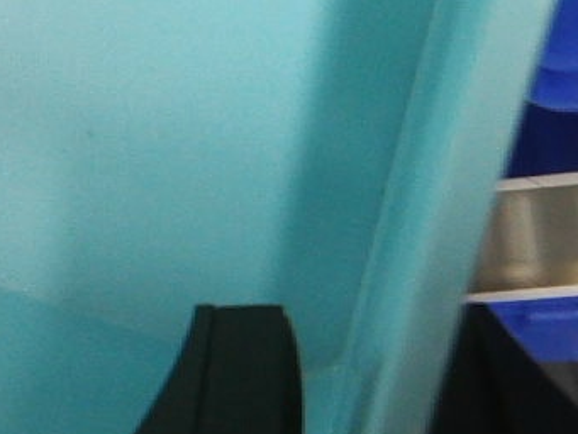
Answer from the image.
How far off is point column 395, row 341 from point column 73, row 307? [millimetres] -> I get 148 mm.
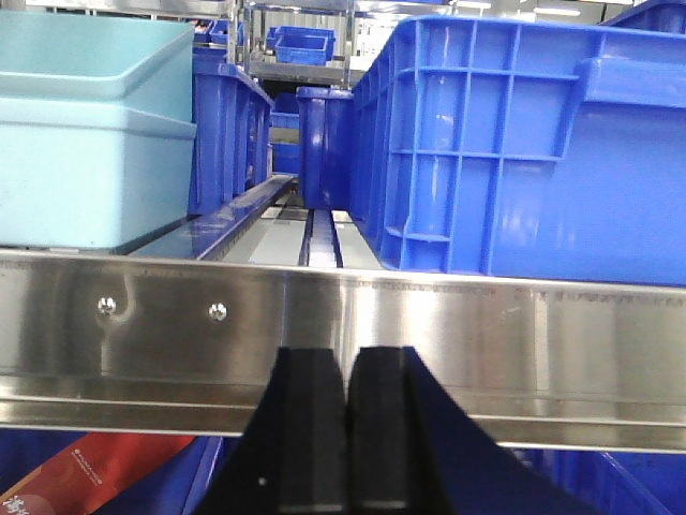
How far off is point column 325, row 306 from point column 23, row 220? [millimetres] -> I get 238 mm.
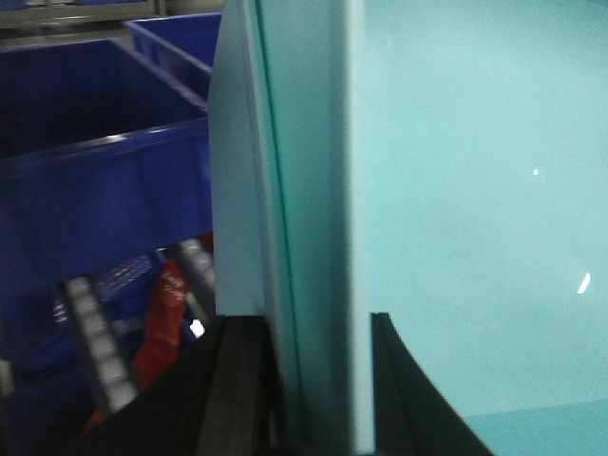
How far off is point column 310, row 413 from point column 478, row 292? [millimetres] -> I get 128 mm.
